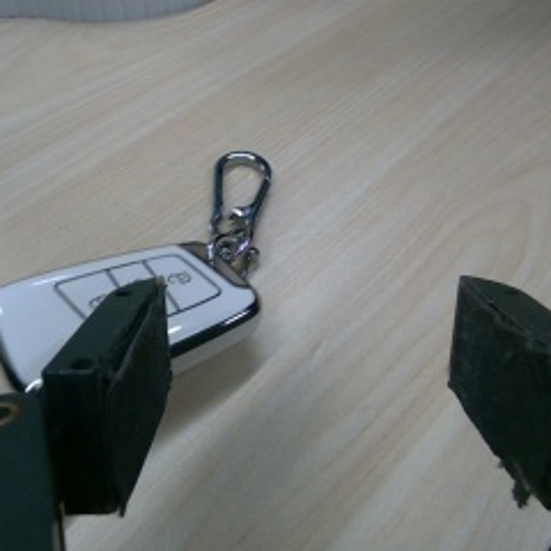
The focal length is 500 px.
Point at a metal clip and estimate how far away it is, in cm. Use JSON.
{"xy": [235, 228], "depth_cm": 17.9}
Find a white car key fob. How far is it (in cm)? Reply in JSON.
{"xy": [37, 308], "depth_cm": 12.3}
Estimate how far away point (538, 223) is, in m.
0.195
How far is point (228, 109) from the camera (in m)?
0.218
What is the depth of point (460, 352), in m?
0.097
